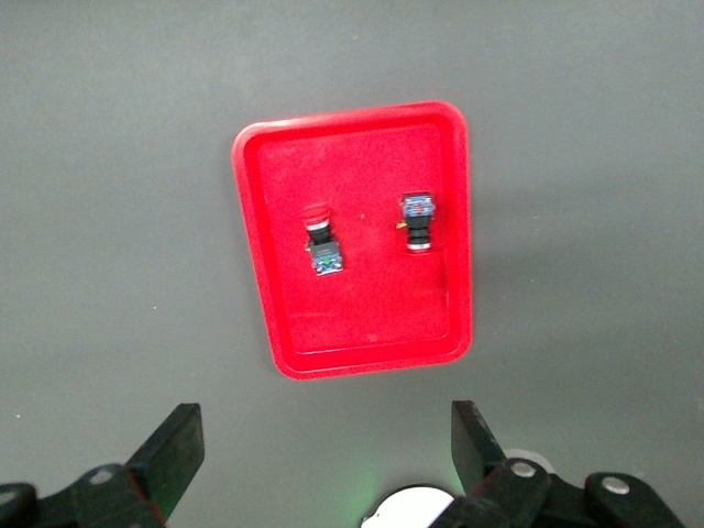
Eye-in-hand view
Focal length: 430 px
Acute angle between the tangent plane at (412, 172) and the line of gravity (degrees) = 90 degrees
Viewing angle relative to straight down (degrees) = 19 degrees
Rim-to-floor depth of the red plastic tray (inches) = 1.0 inches
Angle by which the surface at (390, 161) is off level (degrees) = 1 degree
